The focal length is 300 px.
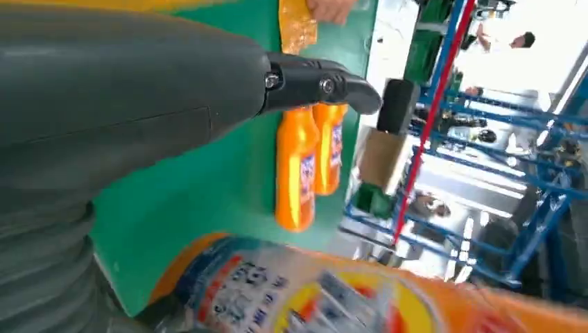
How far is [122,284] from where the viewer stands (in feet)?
1.149
